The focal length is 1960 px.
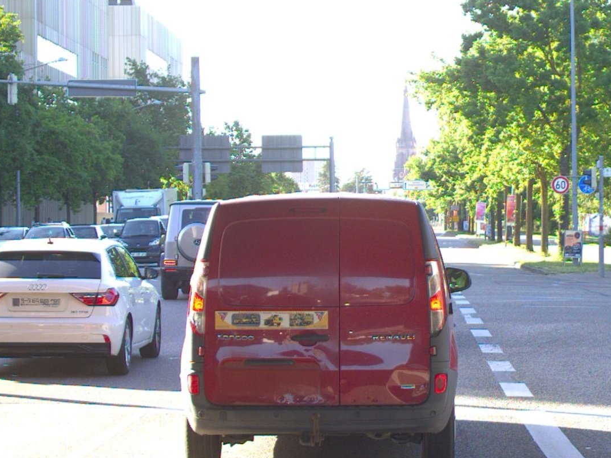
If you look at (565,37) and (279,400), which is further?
(565,37)

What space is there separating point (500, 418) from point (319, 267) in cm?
453

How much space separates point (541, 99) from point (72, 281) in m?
48.2

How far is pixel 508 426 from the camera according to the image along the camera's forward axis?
1538 centimetres

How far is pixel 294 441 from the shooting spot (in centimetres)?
1191

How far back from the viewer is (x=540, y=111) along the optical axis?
69864 mm

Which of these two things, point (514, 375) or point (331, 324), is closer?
point (331, 324)

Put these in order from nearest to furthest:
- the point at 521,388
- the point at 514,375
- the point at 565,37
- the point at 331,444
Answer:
the point at 331,444 < the point at 521,388 < the point at 514,375 < the point at 565,37

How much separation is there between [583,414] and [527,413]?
472 mm

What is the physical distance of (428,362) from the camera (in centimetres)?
1185

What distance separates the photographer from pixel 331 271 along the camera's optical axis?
11.9 metres

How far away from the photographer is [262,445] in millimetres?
12606

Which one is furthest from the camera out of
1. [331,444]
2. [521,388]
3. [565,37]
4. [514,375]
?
[565,37]

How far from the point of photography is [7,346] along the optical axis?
64.5 ft

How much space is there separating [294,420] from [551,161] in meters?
67.6

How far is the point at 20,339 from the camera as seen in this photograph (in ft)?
64.4

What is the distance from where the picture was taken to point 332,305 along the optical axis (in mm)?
11848

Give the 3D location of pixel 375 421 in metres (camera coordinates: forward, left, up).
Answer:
(11.74, -0.42, -1.15)

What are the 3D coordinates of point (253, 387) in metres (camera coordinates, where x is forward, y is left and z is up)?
(11.90, 0.31, -0.96)

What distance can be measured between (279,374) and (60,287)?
814 cm

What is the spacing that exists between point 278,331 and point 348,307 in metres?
0.45

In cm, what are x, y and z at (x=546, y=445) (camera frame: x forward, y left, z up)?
(1412, -174, -156)

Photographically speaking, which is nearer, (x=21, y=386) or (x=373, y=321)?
(x=373, y=321)
